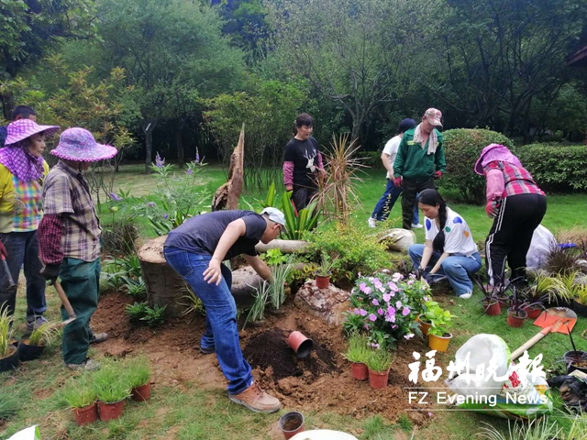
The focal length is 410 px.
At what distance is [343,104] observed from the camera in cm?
1437

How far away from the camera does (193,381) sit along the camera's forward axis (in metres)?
3.06

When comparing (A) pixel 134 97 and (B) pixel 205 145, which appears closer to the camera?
(A) pixel 134 97

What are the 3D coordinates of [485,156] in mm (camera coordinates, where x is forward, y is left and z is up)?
(4145, -1949, 646)

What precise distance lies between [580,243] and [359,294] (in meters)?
3.41

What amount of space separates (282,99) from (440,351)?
28.2 ft

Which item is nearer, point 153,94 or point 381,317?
point 381,317

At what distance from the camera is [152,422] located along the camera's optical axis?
2.63 metres

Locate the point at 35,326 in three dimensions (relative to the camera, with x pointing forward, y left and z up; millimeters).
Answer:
(3750, 2369, -981)

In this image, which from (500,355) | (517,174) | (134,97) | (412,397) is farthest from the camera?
(134,97)

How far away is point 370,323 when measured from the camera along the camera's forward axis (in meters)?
3.19

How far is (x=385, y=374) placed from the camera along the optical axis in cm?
279

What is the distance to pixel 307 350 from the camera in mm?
3219

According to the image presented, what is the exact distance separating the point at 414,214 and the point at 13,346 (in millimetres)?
5290

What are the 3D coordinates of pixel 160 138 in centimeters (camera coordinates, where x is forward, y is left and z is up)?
(2194, 716, 436)

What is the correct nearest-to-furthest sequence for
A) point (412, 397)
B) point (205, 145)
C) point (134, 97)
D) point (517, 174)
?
point (412, 397) < point (517, 174) < point (134, 97) < point (205, 145)

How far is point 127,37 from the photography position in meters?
16.4

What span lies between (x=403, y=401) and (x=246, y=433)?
3.41ft

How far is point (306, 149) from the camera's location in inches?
210

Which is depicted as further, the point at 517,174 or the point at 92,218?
the point at 517,174

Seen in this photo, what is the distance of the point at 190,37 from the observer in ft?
56.7

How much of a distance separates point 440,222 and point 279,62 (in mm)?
13905

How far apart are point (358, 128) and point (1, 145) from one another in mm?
11603
